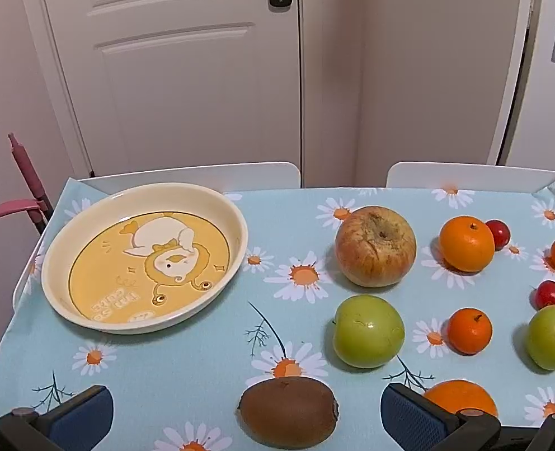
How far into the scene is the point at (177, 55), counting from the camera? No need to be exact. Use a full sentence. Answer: Measured from the camera, the point at (177, 55) is 119 centimetres away.
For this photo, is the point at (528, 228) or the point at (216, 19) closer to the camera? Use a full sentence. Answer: Of the two, the point at (528, 228) and the point at (216, 19), the one nearest the camera is the point at (528, 228).
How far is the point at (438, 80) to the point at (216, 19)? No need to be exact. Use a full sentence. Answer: The distance from the point at (438, 80) to the point at (216, 19) is 72 centimetres.
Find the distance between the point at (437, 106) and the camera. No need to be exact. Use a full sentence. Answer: Looking through the camera, the point at (437, 106) is about 73 centimetres away.
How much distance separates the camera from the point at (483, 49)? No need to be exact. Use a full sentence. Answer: The range from the camera to the point at (483, 49) is 52 centimetres.
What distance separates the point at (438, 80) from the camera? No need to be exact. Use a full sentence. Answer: The point at (438, 80) appears at a camera distance of 70 centimetres.
